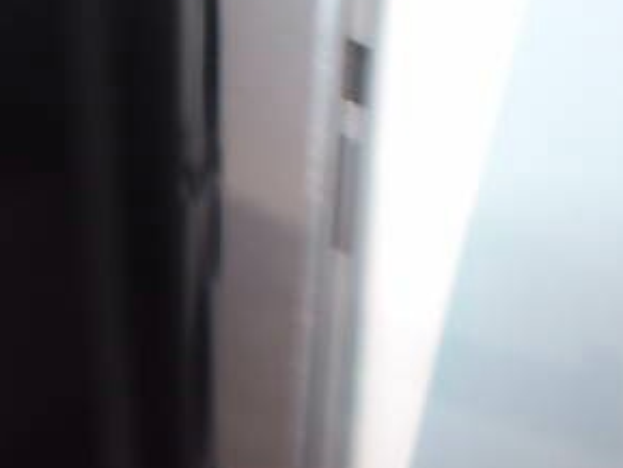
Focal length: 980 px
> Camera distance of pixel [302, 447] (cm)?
About 21.7 cm.
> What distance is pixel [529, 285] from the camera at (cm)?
About 20.2 cm.
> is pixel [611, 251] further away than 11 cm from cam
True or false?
True.
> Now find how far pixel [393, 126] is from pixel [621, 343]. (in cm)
About 6.6 cm.
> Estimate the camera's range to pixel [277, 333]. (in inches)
About 8.7 in.
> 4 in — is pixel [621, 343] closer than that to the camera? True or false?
False.
